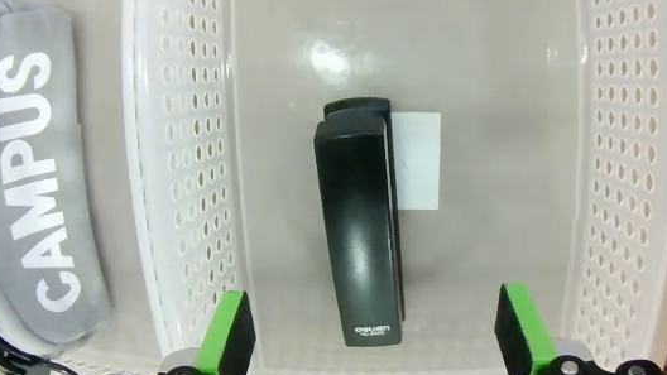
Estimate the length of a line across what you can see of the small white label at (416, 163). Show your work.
Physical span ≈ 5.0 cm
Opposite edges: (416, 113), (416, 210)
Apparent span = 210 - 113 = 97 px
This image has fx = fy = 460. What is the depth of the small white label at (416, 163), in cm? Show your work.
Distance = focal length × physical span / apparent span = 460 × 5.0 / 97 = 23.7 cm
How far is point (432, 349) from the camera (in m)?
0.25
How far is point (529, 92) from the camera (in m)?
0.22
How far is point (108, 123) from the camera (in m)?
0.24
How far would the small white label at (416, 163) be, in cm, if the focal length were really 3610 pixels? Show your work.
Distance = focal length × physical span / apparent span = 3610 × 5.0 / 97 = 186.1 cm
